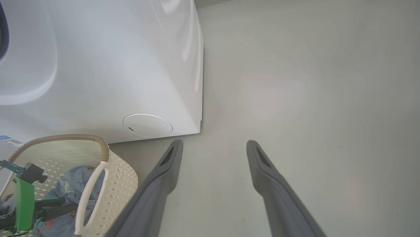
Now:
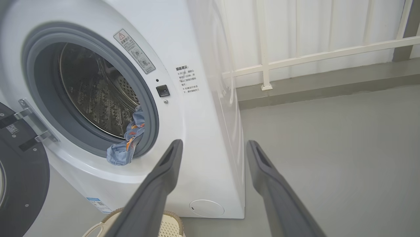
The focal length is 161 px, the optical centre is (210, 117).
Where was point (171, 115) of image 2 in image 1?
out of view
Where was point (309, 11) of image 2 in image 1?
out of view
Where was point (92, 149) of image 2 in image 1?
out of view
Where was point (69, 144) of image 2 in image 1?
out of view
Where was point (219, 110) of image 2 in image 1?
out of view
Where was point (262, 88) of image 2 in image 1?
out of view
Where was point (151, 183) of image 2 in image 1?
on the gripper
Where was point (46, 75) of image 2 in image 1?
out of view
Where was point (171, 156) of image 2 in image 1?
on the gripper
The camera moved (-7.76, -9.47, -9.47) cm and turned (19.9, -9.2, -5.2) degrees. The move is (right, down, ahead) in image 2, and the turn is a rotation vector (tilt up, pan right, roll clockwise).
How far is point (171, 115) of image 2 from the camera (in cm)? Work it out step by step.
Same point in image 1: out of view, so can't triangulate
Depth by eye ~ 33.9 cm
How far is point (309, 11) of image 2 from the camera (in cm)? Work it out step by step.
Same point in image 1: out of view, so can't triangulate
Depth by eye ~ 79.5 cm
